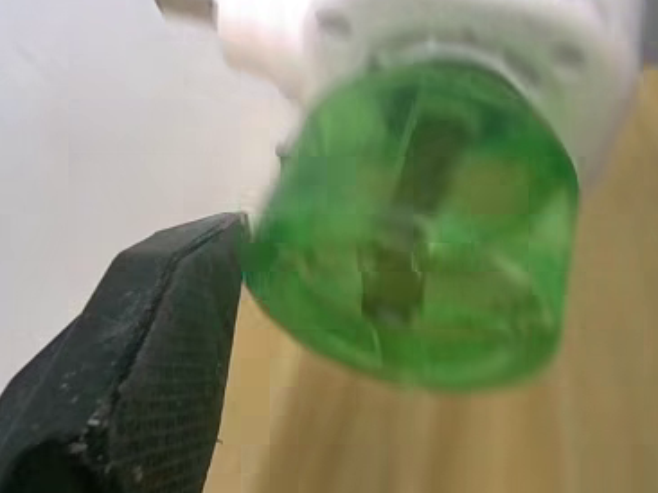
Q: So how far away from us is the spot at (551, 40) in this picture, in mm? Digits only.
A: 96
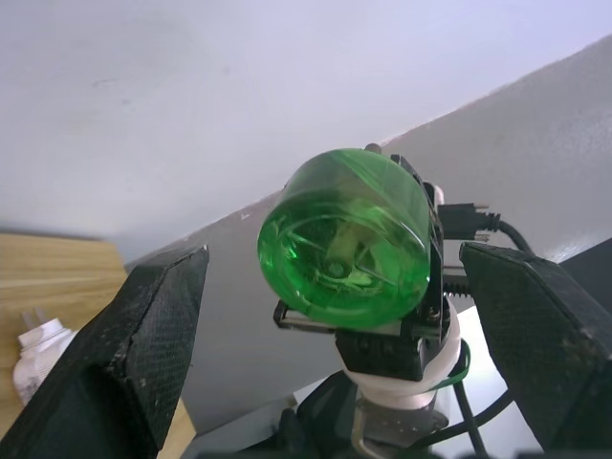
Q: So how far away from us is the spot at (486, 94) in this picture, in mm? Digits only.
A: 670
